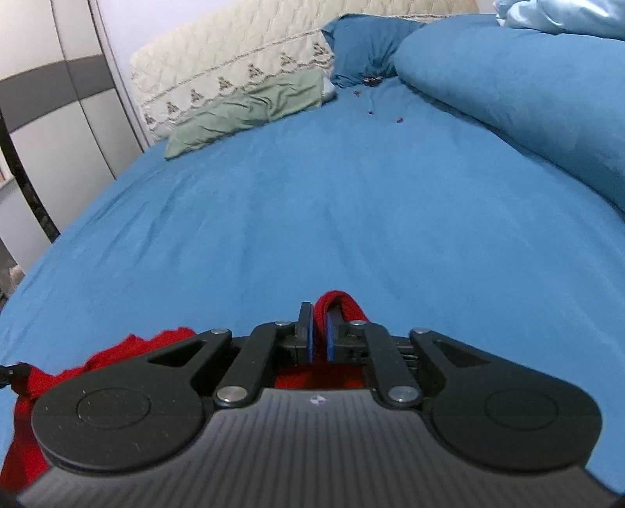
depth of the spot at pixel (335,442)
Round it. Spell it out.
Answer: Four centimetres
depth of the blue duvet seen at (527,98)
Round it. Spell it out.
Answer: Twenty-five centimetres
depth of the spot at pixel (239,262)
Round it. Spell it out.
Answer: Thirty-three centimetres
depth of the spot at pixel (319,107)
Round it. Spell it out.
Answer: Seventy-nine centimetres
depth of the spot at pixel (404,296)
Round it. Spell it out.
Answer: Twenty-two centimetres
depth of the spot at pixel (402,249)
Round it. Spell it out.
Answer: Twenty-six centimetres
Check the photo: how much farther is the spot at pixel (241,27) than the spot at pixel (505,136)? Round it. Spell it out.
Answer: Sixty-four centimetres
